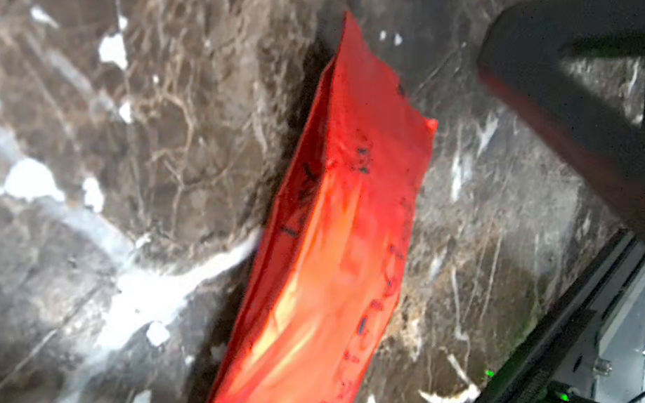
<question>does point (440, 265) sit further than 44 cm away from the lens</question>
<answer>No</answer>
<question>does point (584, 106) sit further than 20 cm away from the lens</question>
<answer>No</answer>
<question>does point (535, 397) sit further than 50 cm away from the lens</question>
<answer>No</answer>
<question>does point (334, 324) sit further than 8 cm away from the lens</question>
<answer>Yes</answer>
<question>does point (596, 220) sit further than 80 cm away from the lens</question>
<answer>No</answer>
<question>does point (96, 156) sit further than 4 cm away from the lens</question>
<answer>Yes</answer>
